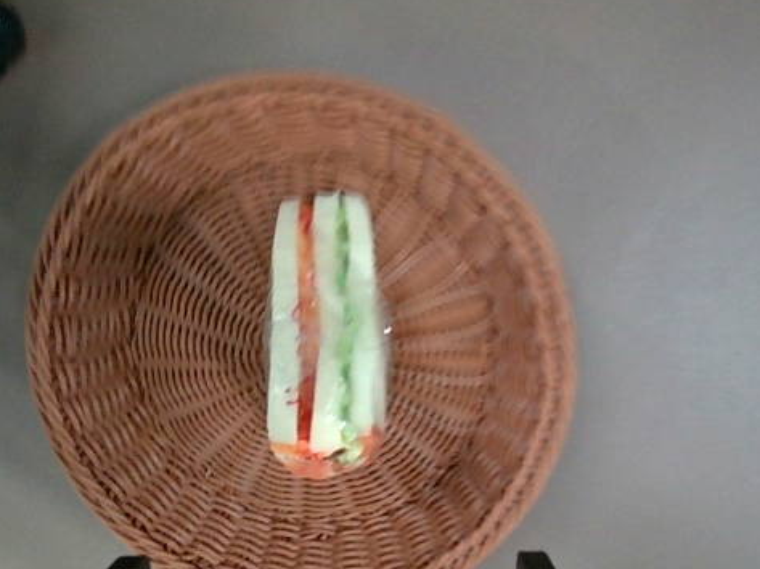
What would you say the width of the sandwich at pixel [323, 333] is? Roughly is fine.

It measures about 56 mm.

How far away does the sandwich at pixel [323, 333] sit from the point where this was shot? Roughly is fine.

It's roughly 292 mm from the lens.

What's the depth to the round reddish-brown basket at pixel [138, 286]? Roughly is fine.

Its depth is about 355 mm.

